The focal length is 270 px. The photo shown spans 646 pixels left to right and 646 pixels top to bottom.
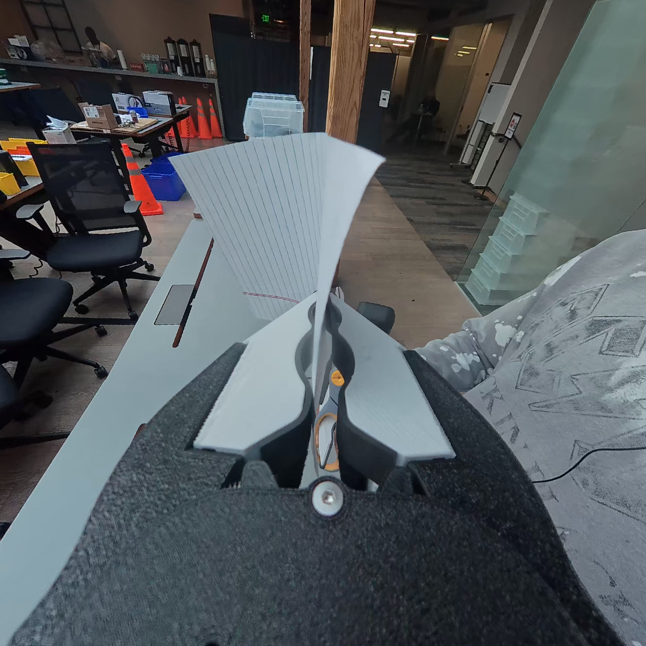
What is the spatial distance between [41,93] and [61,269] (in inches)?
129.08

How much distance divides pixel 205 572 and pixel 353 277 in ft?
8.714

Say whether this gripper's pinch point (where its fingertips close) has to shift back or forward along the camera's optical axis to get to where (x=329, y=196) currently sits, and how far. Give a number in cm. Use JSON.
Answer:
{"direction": "back", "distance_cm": 4.5}

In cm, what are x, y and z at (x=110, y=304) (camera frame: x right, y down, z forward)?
(-164.3, -13.9, 209.3)

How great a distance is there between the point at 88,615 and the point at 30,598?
79.9cm

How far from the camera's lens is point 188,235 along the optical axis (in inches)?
60.14

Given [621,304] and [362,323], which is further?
[621,304]

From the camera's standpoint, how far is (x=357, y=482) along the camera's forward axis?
278mm

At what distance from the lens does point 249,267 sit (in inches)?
7.34

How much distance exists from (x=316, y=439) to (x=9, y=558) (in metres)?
0.669

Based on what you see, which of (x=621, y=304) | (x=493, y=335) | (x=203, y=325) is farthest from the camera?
(x=203, y=325)

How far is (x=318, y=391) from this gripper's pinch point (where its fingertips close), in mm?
56

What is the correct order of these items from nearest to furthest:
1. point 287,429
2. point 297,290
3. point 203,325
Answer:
1. point 287,429
2. point 297,290
3. point 203,325

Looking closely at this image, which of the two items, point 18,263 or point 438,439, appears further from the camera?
point 18,263

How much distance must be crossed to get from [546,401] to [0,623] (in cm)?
90.7

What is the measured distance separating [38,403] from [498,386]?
2.119 metres

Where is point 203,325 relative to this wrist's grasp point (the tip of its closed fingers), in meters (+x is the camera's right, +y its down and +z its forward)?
(-0.454, 0.024, 0.879)

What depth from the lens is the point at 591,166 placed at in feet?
4.999

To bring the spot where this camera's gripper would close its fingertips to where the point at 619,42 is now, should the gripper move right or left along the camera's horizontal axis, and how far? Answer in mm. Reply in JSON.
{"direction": "right", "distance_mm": 1506}

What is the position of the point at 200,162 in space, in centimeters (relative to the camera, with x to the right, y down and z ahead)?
(-6.9, -9.0, 15.2)

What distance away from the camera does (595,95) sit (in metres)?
1.495

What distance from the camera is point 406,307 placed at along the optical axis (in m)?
2.368

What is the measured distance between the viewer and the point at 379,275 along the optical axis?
105.80 inches

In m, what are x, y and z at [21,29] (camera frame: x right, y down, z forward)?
(-5.526, -5.390, 4.970)

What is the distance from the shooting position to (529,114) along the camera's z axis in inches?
172.07

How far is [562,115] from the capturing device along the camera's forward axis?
1.685 m
